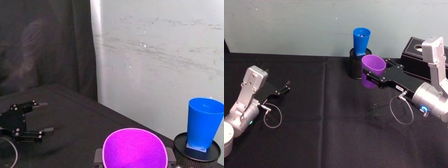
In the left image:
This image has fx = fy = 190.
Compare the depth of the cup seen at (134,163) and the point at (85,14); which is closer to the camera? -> cup seen at (134,163)
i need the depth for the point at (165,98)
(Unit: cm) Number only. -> 82
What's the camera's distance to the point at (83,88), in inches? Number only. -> 40
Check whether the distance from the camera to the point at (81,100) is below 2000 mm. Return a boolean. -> true
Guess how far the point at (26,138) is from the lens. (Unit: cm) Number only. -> 38
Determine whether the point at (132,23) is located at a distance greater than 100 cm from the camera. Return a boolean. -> false
